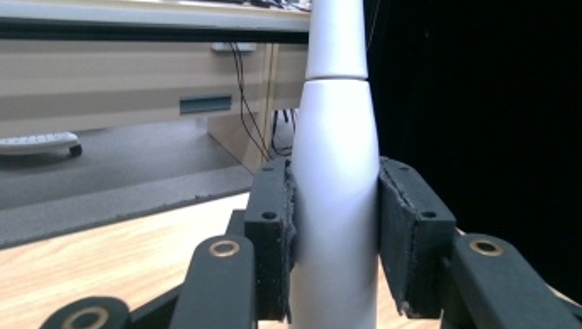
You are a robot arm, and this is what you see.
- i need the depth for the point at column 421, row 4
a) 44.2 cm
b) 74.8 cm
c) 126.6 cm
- c)
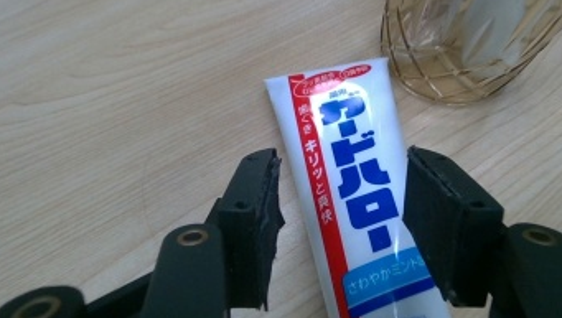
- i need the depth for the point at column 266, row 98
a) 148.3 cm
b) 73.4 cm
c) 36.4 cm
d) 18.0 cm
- d)
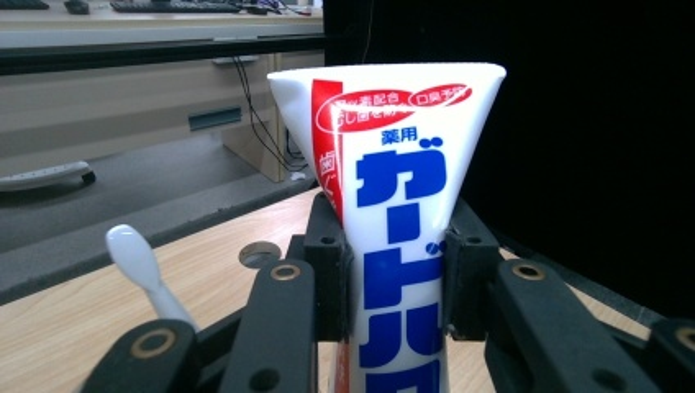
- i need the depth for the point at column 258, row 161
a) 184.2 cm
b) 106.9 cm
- a)
